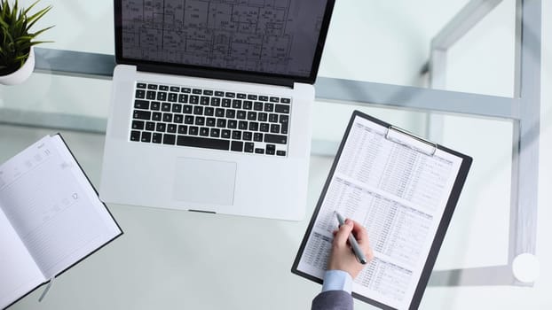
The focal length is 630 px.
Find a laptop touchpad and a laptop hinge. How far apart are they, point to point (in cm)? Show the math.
Laptop touchpad: pixel (205, 181), depth ≈ 109.2 cm
Laptop hinge: pixel (218, 74), depth ≈ 109.4 cm
Offset across the image ≈ 18.8 cm
Depth offset = 109.4 − 109.2 = 0.2 cm
Straight-line distance = √(offset across the image² + depth offset²) = √(18.8² + 0.2²) = 18.8 cm
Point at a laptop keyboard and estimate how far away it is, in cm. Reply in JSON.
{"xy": [209, 119], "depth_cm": 109.7}
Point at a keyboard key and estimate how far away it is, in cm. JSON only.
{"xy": [203, 143], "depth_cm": 109.3}
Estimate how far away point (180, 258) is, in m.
1.161
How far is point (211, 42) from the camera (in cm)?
105.6
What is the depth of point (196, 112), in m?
1.096
